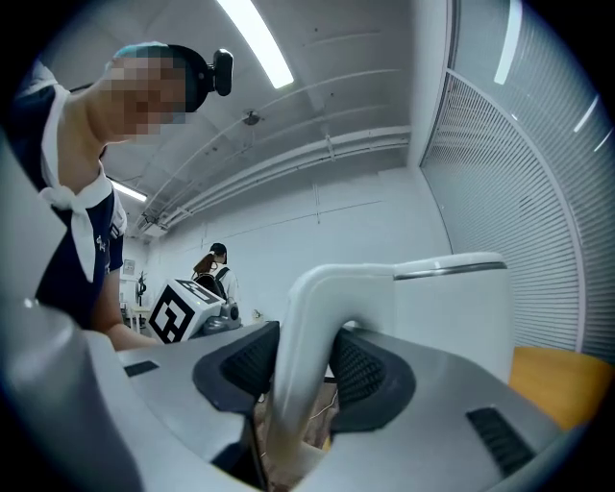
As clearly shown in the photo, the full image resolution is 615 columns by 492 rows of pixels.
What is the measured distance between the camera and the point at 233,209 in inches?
100.06

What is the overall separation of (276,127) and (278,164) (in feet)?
2.735

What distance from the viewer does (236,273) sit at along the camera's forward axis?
6.992 ft

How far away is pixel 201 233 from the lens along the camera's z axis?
2725 mm

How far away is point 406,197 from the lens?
1.598 m

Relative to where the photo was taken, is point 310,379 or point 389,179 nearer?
point 310,379

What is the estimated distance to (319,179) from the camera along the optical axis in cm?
208.6

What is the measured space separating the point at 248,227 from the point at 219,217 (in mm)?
902

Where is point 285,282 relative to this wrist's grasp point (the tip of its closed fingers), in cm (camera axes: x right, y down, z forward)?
(-27.7, 39.3, 174.0)

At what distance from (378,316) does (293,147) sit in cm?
271.2

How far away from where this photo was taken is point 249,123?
48.54 inches

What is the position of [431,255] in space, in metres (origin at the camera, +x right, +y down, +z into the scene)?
(1.388, 0.081, 1.327)

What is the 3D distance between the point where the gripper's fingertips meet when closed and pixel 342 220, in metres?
1.807

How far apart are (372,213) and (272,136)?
1827 millimetres

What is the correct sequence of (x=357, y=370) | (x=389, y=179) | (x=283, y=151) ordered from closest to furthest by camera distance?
1. (x=357, y=370)
2. (x=389, y=179)
3. (x=283, y=151)

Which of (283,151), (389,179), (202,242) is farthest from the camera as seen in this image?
(202,242)

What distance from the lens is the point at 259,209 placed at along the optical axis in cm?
230.5

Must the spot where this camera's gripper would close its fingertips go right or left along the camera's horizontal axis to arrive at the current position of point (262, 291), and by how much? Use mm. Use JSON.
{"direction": "left", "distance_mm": 615}

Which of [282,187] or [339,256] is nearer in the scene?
[339,256]

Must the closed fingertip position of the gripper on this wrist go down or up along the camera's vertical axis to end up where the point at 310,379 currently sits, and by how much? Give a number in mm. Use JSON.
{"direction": "down", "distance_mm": 32}

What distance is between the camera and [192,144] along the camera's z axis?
1889 mm

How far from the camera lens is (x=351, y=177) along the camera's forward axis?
1929 mm

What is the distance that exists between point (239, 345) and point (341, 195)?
6.759 ft

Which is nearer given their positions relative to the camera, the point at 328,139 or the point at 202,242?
the point at 328,139

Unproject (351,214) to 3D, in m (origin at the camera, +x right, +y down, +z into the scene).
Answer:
(0.558, -0.425, 1.790)

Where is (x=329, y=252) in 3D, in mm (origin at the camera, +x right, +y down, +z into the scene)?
(263, 54, 1762)

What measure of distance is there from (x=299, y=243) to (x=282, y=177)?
1280mm
